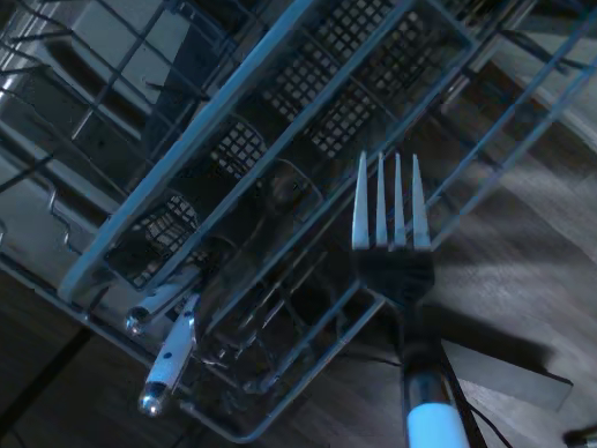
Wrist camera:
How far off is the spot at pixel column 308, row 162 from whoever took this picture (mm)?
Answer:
424
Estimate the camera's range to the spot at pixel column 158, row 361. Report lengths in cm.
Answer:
36.8
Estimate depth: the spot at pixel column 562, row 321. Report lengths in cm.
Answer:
131.5
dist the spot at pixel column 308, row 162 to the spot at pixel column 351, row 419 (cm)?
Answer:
106.7
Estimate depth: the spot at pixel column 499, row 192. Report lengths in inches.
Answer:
48.9
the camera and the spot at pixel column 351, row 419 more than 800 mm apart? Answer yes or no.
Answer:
Yes
